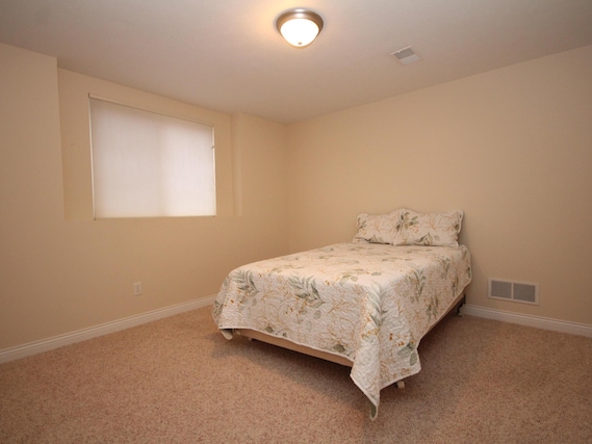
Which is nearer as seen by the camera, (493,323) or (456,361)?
(456,361)

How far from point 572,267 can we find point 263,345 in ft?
8.32

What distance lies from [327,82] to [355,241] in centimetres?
163

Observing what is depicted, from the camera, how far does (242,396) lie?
1.72 metres

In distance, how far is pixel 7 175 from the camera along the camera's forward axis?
2217 mm

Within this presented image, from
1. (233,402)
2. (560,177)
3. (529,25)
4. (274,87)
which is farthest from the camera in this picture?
(274,87)

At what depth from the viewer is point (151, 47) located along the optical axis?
2251 millimetres

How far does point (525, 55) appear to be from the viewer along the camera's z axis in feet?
8.07

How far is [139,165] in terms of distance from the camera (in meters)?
3.05

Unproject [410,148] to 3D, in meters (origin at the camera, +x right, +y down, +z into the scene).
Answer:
(1.22, -0.78, 3.25)

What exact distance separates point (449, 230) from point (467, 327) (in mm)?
853

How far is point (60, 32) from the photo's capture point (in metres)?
2.07

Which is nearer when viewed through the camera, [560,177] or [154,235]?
[560,177]

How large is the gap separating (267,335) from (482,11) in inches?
97.3

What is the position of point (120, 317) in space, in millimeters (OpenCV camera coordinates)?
(-1572, 858, 2798)

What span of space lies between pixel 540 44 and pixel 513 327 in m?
2.26

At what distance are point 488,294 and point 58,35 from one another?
396 cm

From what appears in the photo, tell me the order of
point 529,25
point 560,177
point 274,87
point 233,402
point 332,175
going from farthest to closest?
1. point 332,175
2. point 274,87
3. point 560,177
4. point 529,25
5. point 233,402

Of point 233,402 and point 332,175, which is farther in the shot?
point 332,175

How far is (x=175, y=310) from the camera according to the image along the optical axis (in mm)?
3192

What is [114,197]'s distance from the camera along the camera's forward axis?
2.89m

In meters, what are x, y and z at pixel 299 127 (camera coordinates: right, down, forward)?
(0.05, -1.30, 4.25)

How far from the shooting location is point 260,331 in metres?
2.12
